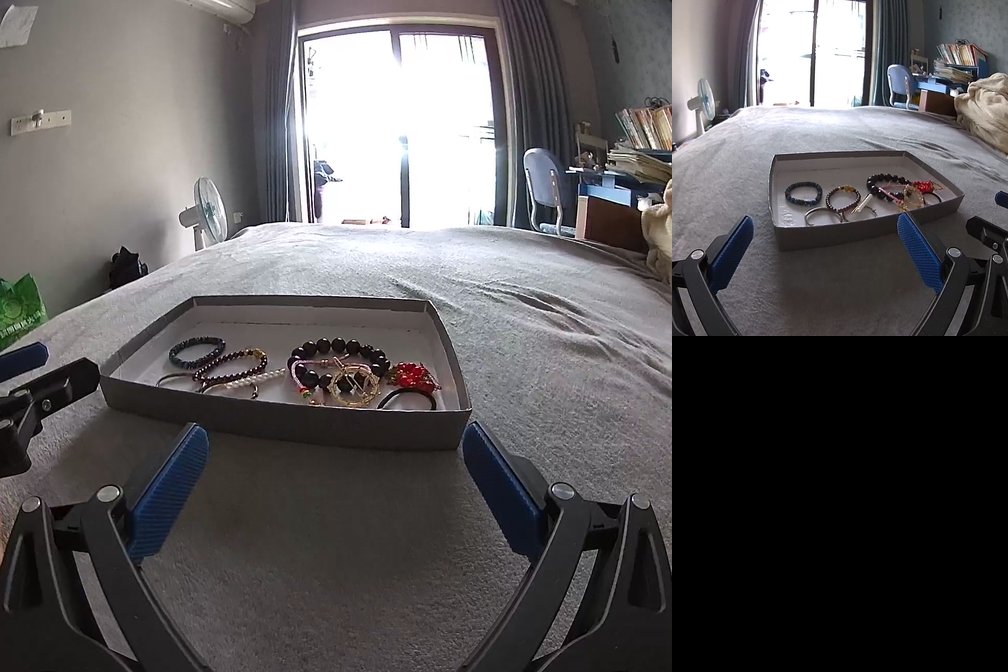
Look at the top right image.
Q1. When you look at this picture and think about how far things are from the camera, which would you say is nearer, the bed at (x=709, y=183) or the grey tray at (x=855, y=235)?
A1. the grey tray

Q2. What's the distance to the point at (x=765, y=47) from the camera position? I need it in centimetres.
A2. 224.8cm

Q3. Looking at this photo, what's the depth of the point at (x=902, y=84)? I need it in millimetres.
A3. 1352mm

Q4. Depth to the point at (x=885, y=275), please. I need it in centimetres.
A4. 15.8cm

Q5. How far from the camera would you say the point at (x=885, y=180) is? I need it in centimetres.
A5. 34.3cm

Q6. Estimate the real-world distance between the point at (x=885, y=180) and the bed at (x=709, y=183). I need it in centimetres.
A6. 33.2cm

